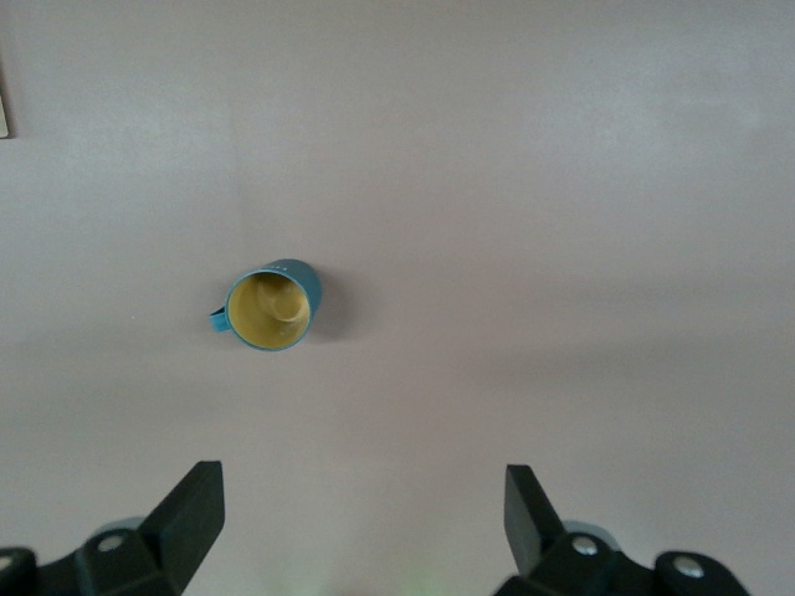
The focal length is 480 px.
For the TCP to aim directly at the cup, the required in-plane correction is one hundred thirty-seven millimetres left and three millimetres up.
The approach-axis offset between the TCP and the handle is three hundred seventeen millimetres.
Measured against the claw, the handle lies left.
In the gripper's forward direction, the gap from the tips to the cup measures three hundred ninety-four millimetres.
